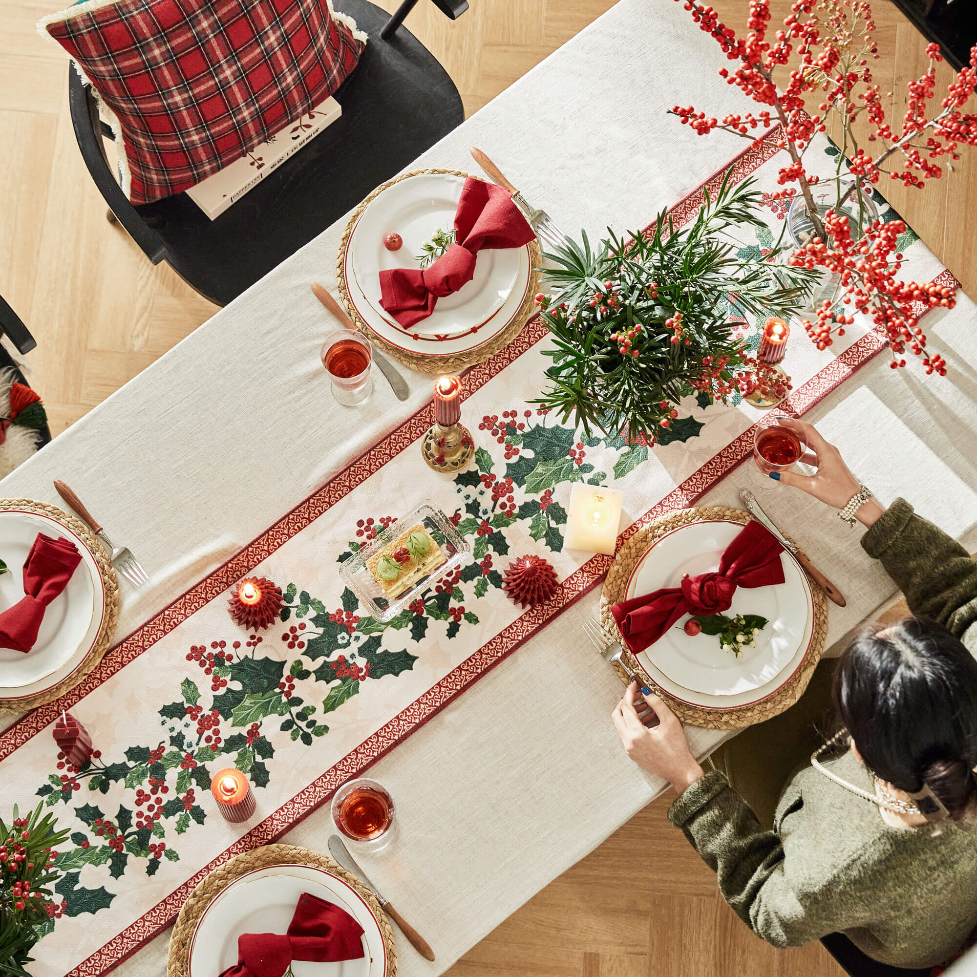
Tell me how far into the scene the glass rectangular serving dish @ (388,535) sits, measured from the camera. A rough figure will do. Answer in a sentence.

From the viewpoint of this photo, the glass rectangular serving dish @ (388,535) is 6 feet away.

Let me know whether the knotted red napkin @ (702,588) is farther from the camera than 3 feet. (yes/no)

yes

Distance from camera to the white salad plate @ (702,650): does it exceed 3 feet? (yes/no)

yes

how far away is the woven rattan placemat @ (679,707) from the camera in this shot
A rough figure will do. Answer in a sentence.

The camera depth at the woven rattan placemat @ (679,707) is 6 feet.

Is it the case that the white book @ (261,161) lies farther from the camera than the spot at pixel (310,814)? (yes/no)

yes

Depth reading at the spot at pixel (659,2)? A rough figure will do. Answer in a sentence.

The distance between the lens and the spot at pixel (659,2) is 7 feet.

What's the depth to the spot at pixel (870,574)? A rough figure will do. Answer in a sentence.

In camera coordinates, the spot at pixel (870,574) has a depth of 6 feet.

